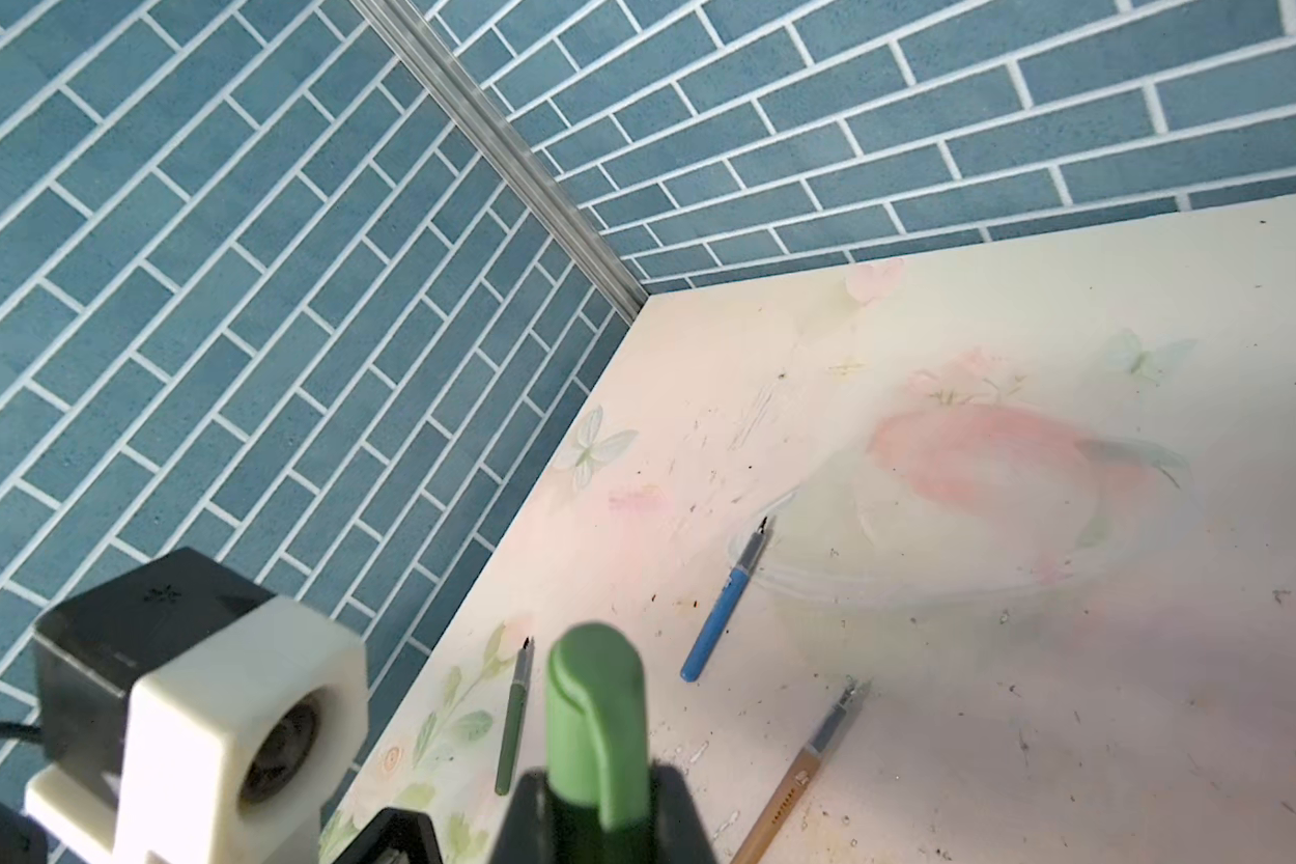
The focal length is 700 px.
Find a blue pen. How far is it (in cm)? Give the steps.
Location: (758, 541)
Edge pixels: (686, 681), (768, 518)
Size in pixels = sqrt((768 - 686)^2 + (681 - 518)^2) = 182 px
Actual size: about 12.3 cm
Distance from the camera = focal length * actual size / size in pixels = 700 * 12.3 / 182 = 47.3 cm
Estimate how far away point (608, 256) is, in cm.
87.0
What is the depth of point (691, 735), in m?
0.455
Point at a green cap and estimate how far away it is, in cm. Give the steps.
Location: (599, 749)
Edge pixels: (555, 812), (650, 808)
Size in pixels = sqrt((650 - 555)^2 + (812 - 808)^2) = 95 px
Actual size: about 1.1 cm
Distance from the camera = focal length * actual size / size in pixels = 700 * 1.1 / 95 = 8.1 cm
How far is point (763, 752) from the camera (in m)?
0.416
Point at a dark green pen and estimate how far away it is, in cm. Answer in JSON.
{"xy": [524, 663], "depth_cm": 60.7}
